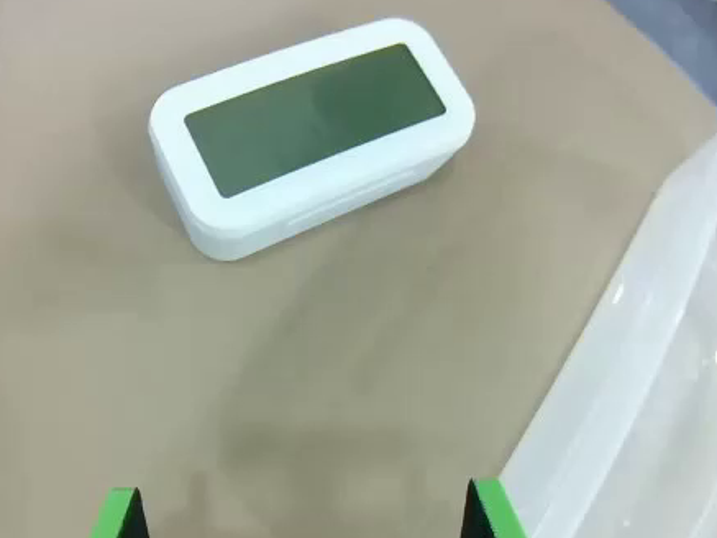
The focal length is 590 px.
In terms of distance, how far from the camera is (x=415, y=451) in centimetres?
26.8

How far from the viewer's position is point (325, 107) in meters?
0.248

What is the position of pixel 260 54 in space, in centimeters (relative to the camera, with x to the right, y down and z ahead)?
(-4.9, -11.3, 29.8)

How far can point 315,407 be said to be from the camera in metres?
0.262

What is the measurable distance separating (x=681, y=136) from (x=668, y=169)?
0.114 ft

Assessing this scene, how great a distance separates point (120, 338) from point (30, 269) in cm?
5.5

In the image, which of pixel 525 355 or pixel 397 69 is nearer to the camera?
pixel 397 69

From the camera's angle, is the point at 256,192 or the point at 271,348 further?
the point at 271,348

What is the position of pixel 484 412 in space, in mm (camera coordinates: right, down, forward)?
(62, 69, 281)

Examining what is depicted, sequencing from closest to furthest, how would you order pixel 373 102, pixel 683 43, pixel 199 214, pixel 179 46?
pixel 199 214 → pixel 373 102 → pixel 179 46 → pixel 683 43

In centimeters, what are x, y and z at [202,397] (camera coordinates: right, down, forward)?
(-6.8, 5.6, 25.1)

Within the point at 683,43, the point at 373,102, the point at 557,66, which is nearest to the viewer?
the point at 373,102

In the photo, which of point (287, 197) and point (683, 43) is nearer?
point (287, 197)

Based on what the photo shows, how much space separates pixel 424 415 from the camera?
27.3 centimetres

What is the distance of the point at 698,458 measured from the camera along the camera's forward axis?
1.021 ft

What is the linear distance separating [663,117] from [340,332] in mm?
271

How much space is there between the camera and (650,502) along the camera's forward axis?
29.5 cm

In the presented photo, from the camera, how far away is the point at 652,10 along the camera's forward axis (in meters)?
1.706

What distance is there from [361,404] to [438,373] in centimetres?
4.1

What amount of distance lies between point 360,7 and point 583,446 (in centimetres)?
25.7

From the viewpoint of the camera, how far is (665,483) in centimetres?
30.1

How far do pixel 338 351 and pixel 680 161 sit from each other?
0.873 feet

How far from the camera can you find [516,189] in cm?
31.6
